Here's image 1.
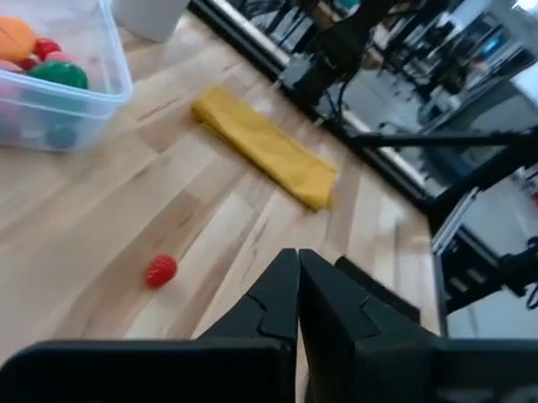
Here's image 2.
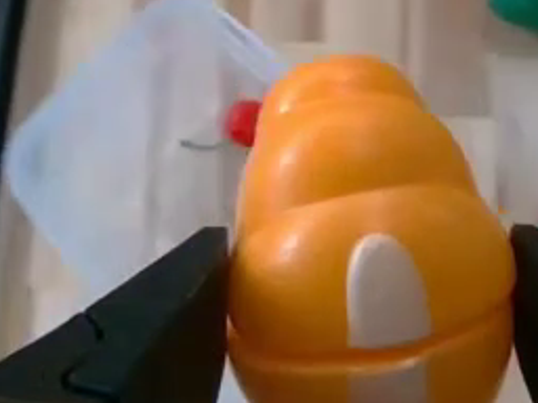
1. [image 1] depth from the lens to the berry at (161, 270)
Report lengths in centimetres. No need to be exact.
30 cm
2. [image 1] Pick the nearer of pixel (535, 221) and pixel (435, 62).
pixel (435, 62)
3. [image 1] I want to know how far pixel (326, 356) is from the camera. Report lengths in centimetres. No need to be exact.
7 cm
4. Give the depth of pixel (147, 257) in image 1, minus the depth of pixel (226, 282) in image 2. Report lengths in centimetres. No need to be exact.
22 cm
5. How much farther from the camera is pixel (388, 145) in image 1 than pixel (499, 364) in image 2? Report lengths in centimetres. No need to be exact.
63 cm
